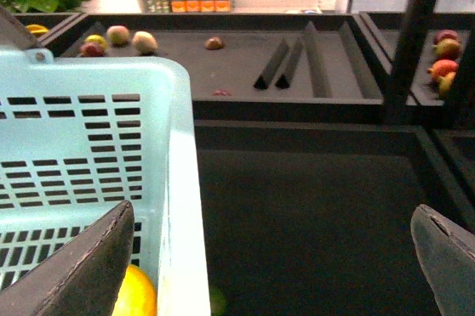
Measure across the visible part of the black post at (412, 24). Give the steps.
Physical span ~ 5.2 cm
Opposite edges: (402, 22), (427, 29)
Apparent span = sqrt((427 - 402)**2 + (29 - 22)**2) = 26 px
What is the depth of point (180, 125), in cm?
25.2
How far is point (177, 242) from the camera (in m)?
0.18
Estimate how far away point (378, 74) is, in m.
0.97
